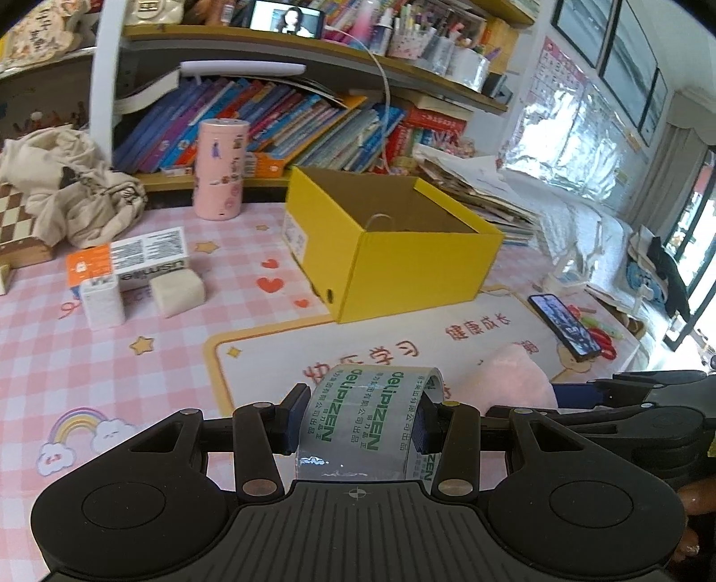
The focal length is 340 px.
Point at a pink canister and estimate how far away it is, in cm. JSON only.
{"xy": [222, 138], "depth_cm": 43.2}
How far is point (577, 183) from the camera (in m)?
1.726
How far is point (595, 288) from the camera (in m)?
1.349
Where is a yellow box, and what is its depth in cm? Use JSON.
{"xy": [379, 245], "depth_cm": 33.6}
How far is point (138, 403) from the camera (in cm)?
23.8
